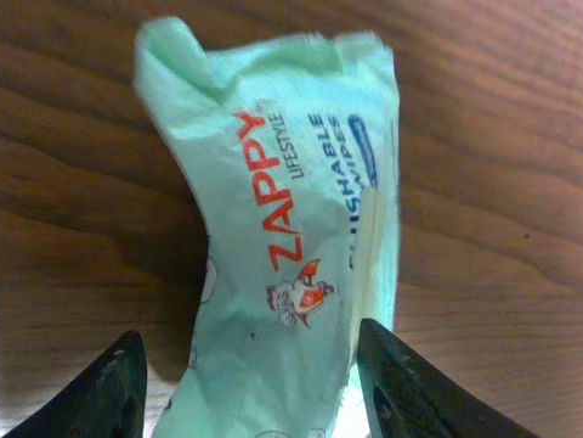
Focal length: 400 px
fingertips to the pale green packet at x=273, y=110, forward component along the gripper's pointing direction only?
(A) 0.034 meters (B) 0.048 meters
A
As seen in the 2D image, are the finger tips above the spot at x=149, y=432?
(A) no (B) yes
B
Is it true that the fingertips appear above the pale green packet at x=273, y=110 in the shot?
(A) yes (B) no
B
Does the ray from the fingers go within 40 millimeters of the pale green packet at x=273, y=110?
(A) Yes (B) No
B
